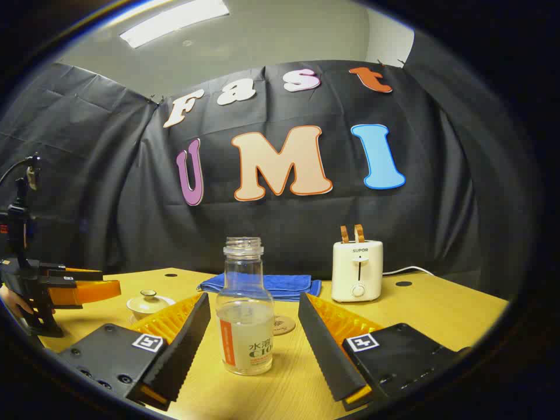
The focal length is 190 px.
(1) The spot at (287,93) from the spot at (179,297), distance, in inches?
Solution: 40.4
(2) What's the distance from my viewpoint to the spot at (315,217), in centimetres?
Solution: 63.4
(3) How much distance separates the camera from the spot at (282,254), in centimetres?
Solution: 65.1
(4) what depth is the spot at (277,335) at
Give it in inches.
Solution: 9.8
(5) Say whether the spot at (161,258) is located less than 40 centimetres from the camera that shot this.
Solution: no
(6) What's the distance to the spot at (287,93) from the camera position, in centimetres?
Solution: 73.7
